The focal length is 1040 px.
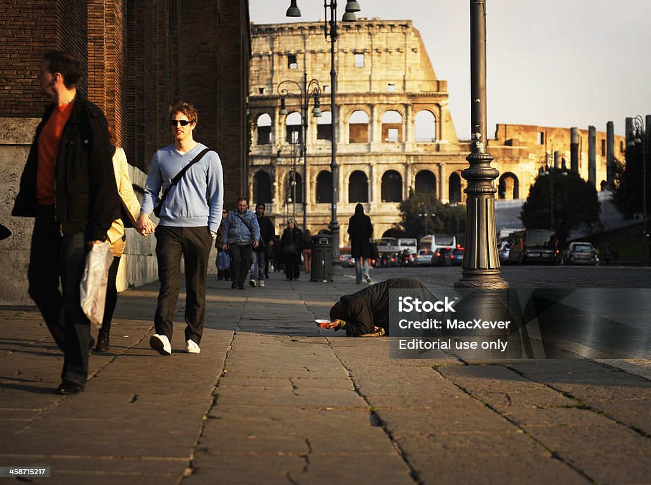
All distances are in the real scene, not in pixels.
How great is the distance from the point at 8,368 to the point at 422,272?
95.5ft

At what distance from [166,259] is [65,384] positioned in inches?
71.2

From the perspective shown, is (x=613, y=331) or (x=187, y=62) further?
(x=187, y=62)

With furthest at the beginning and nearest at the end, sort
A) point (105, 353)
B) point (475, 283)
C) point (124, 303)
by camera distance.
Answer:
point (124, 303)
point (475, 283)
point (105, 353)

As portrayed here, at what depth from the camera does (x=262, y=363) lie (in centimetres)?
652

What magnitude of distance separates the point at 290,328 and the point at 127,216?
109 inches

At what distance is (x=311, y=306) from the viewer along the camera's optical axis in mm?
12664

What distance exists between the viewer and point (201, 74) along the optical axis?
2775 cm

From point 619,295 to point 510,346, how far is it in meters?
7.80

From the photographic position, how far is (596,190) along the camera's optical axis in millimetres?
74312

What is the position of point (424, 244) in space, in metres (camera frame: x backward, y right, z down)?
(-61.16, 5.80, 0.13)

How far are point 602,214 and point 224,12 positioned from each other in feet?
168

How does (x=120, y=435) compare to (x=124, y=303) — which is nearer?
(x=120, y=435)

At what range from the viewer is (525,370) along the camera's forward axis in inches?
244

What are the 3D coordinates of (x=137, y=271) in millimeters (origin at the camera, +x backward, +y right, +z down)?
(-16234, -2928, 451)

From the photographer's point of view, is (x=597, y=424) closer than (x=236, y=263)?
Yes

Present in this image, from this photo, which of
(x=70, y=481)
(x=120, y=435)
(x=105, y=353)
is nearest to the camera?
(x=70, y=481)

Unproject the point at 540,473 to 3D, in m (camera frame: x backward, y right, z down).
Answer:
(-3.53, 0.73, 0.78)

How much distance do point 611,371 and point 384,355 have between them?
1.55m

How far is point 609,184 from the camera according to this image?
6644 centimetres

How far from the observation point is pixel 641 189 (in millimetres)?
57375

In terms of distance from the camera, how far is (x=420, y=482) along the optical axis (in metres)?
3.40

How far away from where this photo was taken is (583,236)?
7544cm
